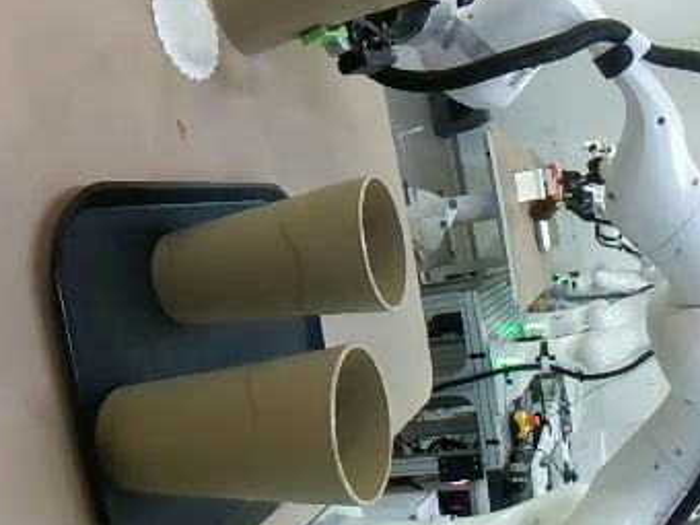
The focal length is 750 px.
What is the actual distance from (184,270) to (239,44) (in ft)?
0.73

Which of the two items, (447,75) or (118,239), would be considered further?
(447,75)

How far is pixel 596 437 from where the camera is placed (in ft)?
13.98

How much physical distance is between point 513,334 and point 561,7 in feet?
9.37

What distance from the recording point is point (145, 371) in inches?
18.57

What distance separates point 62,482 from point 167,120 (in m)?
0.28

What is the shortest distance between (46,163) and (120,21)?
0.14 m

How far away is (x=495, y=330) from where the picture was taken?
3300mm

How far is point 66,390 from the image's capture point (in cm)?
40.6

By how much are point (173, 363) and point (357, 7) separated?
29.5cm

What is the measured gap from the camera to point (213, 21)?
2.053 feet

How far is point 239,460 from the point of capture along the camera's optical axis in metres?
0.37

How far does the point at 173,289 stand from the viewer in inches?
19.08

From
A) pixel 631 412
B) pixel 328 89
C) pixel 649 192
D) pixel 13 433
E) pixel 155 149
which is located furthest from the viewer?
pixel 631 412

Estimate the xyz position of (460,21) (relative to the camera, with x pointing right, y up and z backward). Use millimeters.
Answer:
(106, 231, -686)

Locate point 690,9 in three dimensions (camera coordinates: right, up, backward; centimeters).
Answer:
(169.9, 127.5, -332.4)

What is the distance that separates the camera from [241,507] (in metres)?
0.57

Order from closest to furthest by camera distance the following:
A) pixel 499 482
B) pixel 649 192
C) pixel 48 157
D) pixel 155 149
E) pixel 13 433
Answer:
1. pixel 13 433
2. pixel 48 157
3. pixel 155 149
4. pixel 649 192
5. pixel 499 482

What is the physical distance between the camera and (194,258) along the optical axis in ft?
1.55

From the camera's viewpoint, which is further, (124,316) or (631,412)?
(631,412)

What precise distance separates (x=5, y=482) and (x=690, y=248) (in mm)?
597

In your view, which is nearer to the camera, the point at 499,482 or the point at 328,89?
the point at 328,89

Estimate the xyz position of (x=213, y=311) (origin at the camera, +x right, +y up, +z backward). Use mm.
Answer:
(-90, -32, -485)
